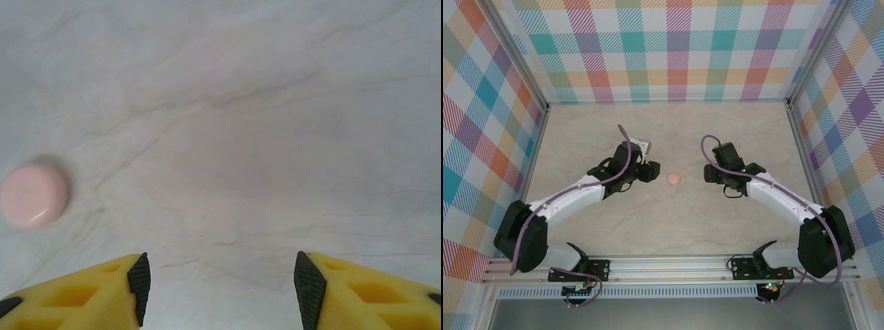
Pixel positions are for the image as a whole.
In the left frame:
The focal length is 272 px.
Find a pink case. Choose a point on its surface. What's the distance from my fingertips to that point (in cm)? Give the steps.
Where the fingertips would meet: pixel (221, 267), depth ≈ 9.3 cm
Pink case: pixel (33, 195), depth ≈ 20.4 cm
Ahead = object depth - fingertip depth = 20.4 - 9.3 = 11.1 cm
Right of the fingertips ≈ -14.1 cm
Down from the fingertips ≈ -1.3 cm
Distance = √(ahead² + right² + down²) = √(11.1² + (-14.1)² + (-1.3)²) = 18.0 cm
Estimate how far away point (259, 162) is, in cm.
20.2
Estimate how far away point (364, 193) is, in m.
0.191
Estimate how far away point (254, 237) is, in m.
0.194
